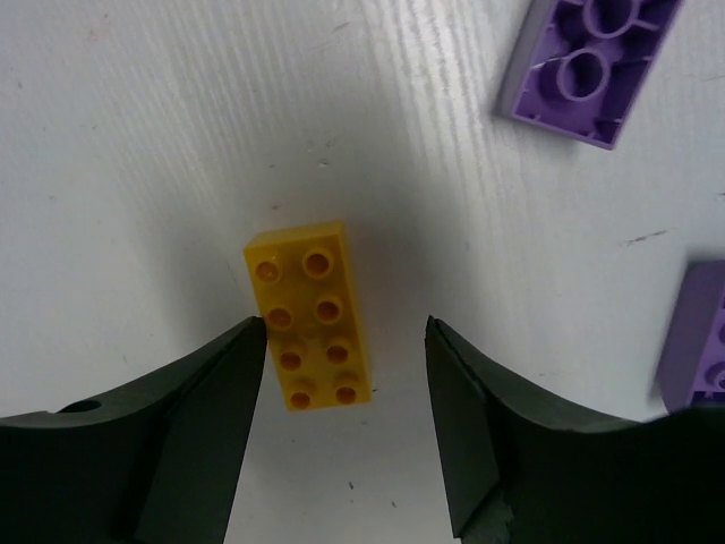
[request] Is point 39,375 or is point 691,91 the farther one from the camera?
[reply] point 39,375
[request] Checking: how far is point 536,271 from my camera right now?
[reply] 15.9 cm
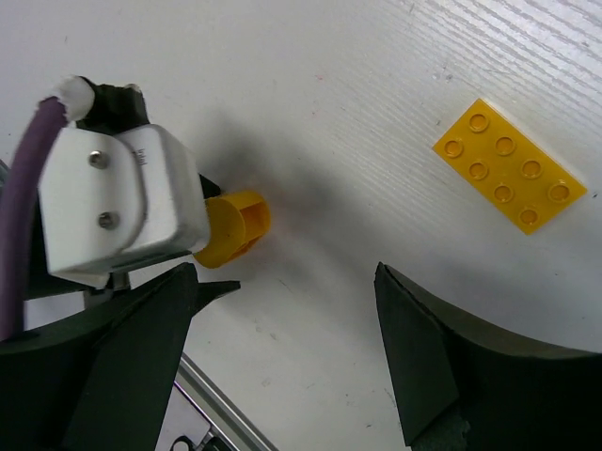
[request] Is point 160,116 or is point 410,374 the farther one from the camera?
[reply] point 160,116
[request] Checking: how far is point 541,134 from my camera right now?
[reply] 17.8 cm
